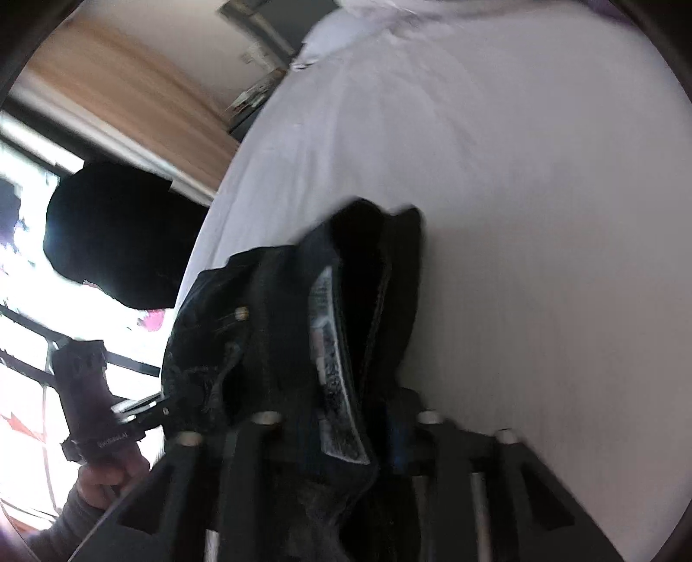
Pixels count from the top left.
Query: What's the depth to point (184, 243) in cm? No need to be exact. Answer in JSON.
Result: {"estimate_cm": 78}
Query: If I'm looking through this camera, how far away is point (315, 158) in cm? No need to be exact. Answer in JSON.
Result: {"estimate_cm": 27}
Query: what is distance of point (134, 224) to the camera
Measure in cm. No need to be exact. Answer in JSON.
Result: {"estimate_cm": 65}
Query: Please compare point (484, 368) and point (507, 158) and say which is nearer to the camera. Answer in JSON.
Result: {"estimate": "point (484, 368)"}
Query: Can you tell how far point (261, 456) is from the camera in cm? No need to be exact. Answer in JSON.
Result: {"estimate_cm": 6}
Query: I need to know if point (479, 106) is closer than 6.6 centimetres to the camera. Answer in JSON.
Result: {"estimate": false}
